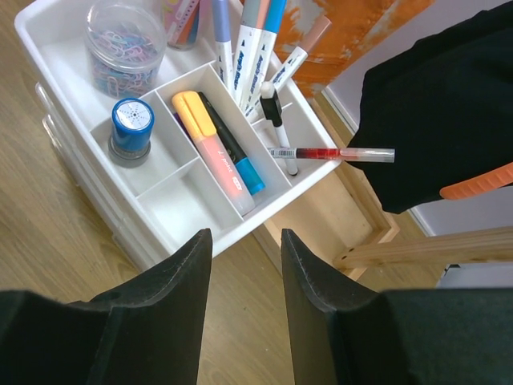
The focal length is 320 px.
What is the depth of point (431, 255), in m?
0.401
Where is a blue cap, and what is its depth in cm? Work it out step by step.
Pixel: (250, 176)
Edge pixels: (239, 160), (259, 191)
Span in pixels = √((259 - 239)² + (191 - 160)²) = 37 px
Actual span ≈ 3.2 cm
Distance = focal length · actual span / span in pixels = 320 · 3.2 / 37 = 27.7 cm
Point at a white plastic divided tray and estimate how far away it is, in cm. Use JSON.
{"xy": [154, 204], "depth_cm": 25.9}
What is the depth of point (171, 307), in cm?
8.0
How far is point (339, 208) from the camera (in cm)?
60.9
